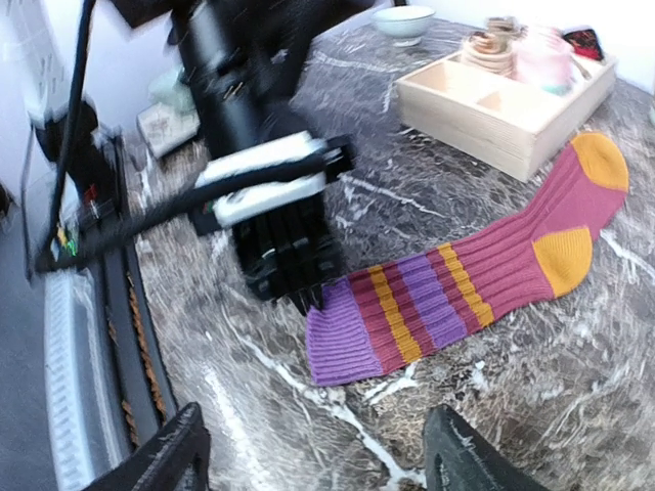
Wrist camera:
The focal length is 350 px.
3D distance between the spot at pixel 247,184 and the spot at pixel 221,296: 16.5 cm
viewer distance to the spot at pixel 543,27: 24.5 cm
the spot at pixel 208,71 depth: 16.3 cm
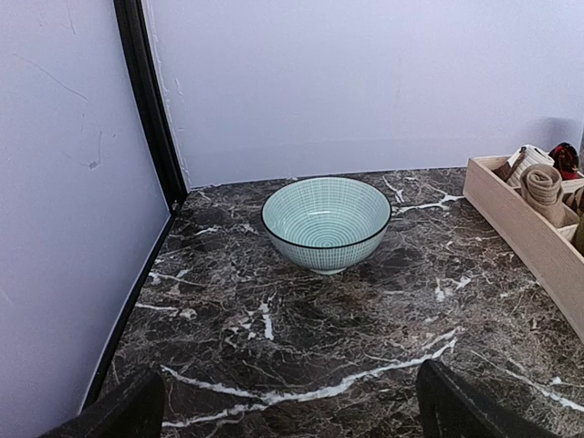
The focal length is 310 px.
3D distance between the spot at pixel 156,257 and the spot at pixel 234,19: 32.7 cm
viewer distance to the spot at pixel 21,246: 19.2 cm
the spot at pixel 203,302 depth: 26.9 cm
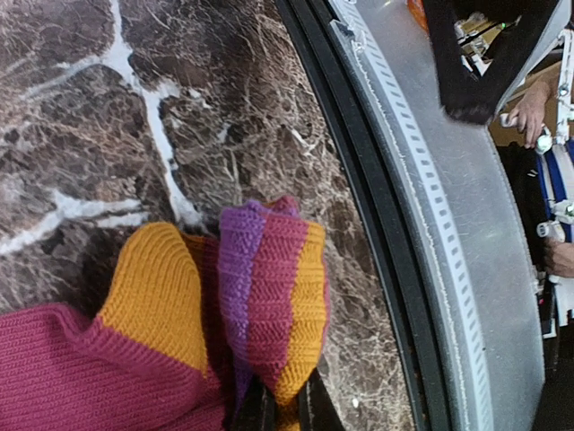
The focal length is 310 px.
3D distance between the spot at pixel 182,334 and the spot at pixel 160,218: 4.2 cm
viewer distance to the spot at pixel 62,208: 7.9 cm
the spot at pixel 451,127 depth: 32.3 cm
